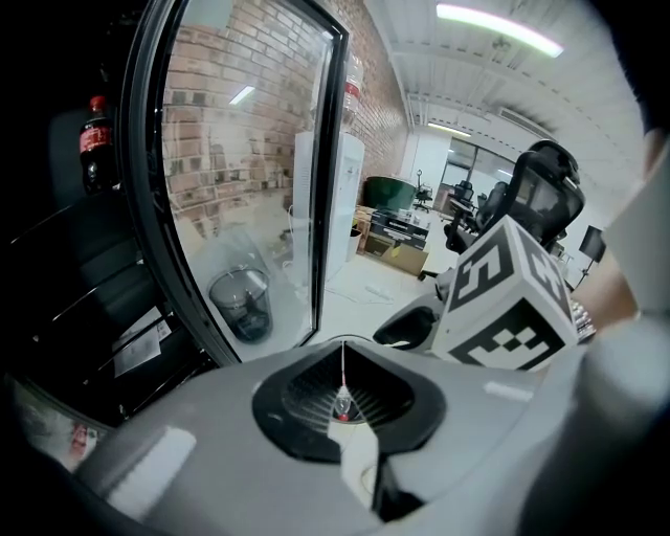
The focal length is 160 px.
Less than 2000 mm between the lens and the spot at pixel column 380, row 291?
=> yes
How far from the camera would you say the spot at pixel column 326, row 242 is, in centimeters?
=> about 45.4 cm
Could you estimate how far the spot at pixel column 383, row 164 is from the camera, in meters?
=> about 2.327 m
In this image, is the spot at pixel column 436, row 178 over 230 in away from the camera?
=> no
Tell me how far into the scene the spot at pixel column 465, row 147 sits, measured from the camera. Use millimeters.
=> about 3079 mm
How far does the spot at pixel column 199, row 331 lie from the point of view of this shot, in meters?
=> about 0.210 m
